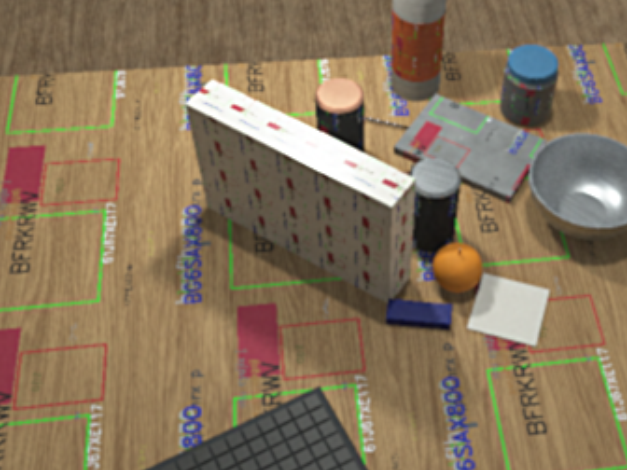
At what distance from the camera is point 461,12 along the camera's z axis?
2.79 metres

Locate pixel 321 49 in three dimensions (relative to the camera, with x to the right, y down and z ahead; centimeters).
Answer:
(2.8, -52.9, 270.2)

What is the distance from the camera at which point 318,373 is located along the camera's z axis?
1.15 meters

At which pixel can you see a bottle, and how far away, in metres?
[418,15], 1.296 metres

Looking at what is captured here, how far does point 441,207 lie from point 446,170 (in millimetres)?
48

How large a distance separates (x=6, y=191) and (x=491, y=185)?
0.66 m

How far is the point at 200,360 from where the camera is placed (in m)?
1.17

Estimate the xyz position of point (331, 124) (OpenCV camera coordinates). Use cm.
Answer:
(2.6, -14.9, 127.0)

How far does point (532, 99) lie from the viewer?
52.52 inches

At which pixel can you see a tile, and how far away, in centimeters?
(508, 310), 118.3 centimeters

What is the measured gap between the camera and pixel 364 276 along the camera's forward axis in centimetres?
119.1

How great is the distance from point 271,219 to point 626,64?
0.65 m

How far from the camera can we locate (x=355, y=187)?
3.502 ft

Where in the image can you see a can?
[435, 204]

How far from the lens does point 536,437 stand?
1.08 m

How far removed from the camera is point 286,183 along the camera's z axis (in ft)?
3.77
